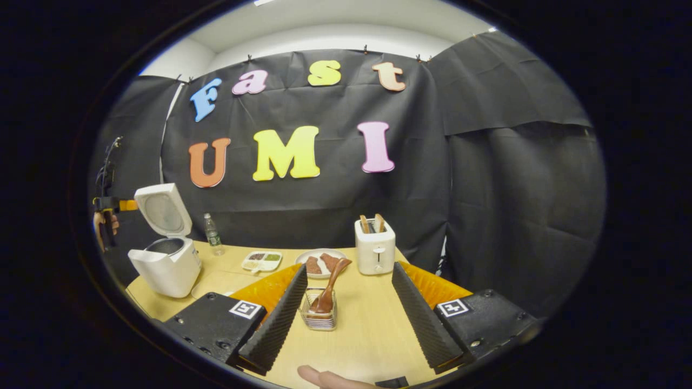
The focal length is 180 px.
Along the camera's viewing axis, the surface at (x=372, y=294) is 430 millimetres out.
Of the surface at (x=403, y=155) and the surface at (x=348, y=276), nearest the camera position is the surface at (x=348, y=276).
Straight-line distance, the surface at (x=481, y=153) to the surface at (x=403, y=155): 426 millimetres.
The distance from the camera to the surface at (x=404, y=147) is 868 millimetres.
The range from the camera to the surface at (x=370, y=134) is 832 millimetres.
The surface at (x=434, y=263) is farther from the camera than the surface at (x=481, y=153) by 372 millimetres.
